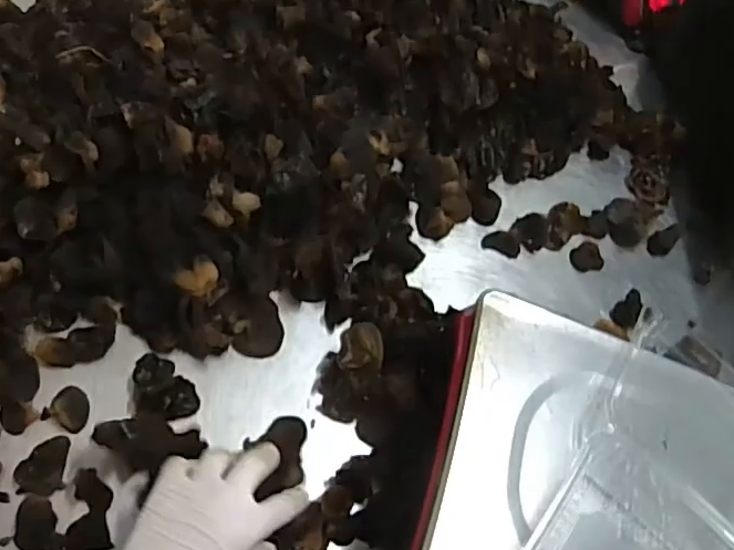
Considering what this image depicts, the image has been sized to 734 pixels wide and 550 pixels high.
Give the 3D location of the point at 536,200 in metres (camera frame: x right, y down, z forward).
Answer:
(0.180, -0.078, 0.697)

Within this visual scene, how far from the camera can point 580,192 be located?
717 mm

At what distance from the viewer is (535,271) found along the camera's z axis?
0.649m

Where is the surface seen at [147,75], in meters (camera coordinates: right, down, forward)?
(-0.193, -0.186, 0.582)

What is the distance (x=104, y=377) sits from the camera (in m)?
0.482

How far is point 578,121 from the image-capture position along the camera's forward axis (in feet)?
2.486

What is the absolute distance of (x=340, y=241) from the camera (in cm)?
58.3

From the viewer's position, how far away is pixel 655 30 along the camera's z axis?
941 millimetres

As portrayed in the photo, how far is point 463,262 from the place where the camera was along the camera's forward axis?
0.634m

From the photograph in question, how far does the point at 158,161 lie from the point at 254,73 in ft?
0.480

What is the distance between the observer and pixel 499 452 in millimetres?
418

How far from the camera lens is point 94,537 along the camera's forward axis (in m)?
0.412

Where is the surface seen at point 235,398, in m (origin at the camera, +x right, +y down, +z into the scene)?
(-0.099, 0.094, 0.505)
